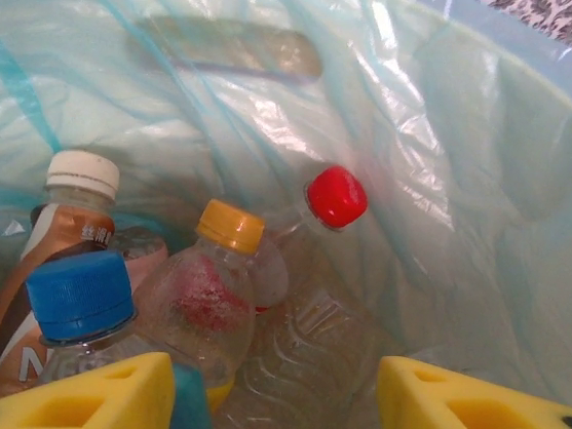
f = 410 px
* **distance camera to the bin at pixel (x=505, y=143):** 14.7 cm
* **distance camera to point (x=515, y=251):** 15.6 cm
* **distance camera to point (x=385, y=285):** 23.6 cm
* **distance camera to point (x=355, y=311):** 25.8 cm
